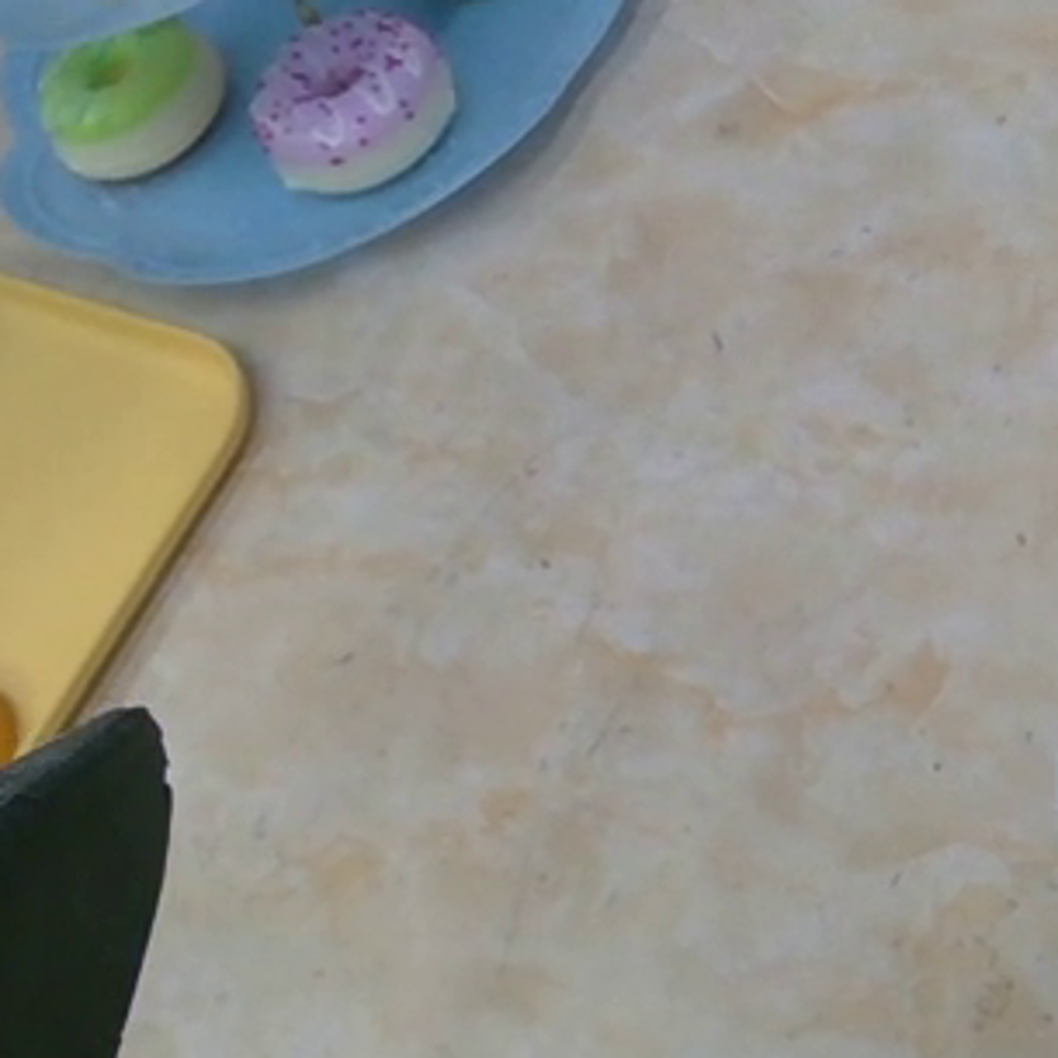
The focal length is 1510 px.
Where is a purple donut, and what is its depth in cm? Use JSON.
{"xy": [352, 88], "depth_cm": 49.8}
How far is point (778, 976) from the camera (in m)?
0.355
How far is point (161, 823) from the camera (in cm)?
14.8
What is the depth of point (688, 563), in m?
0.415
